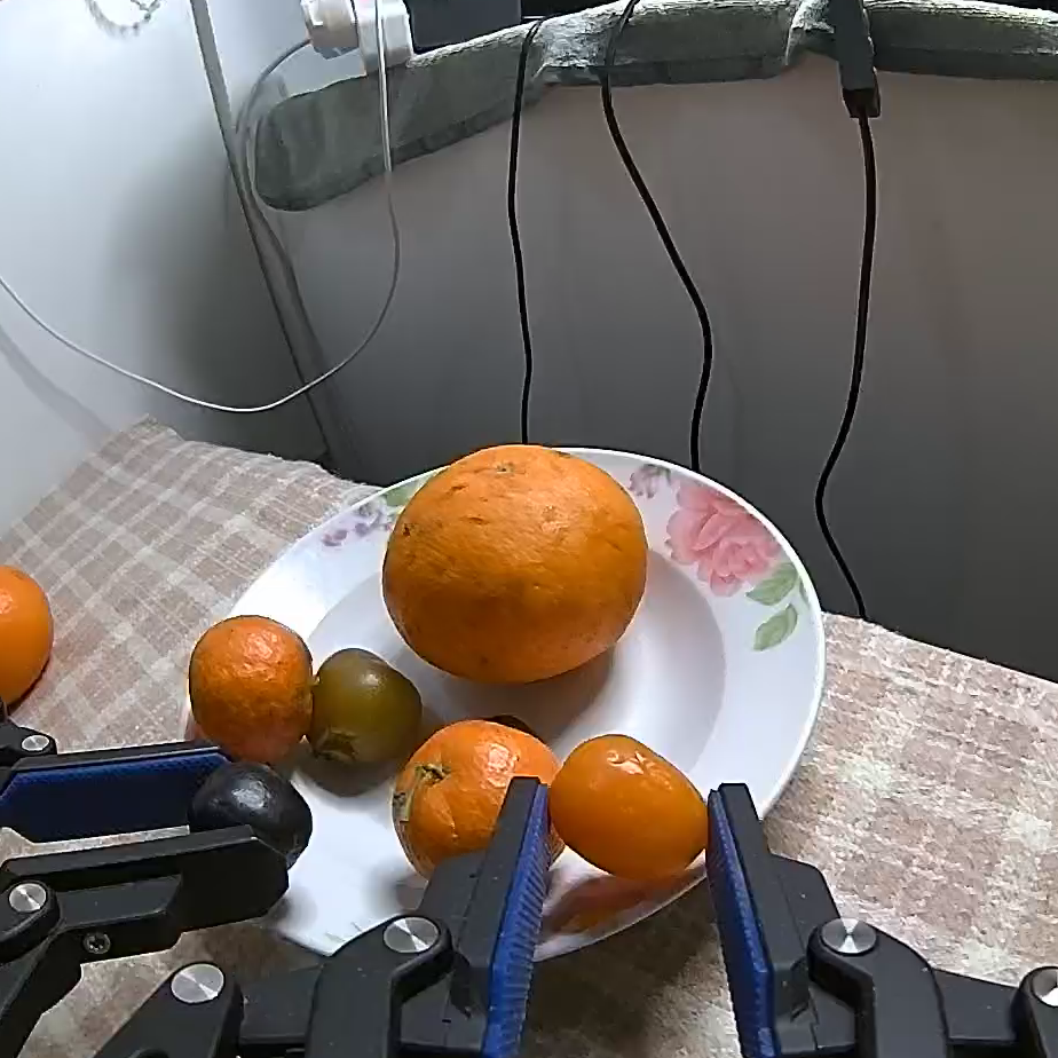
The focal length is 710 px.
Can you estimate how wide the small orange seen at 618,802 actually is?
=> about 1.1 inches
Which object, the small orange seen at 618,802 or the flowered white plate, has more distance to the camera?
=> the flowered white plate
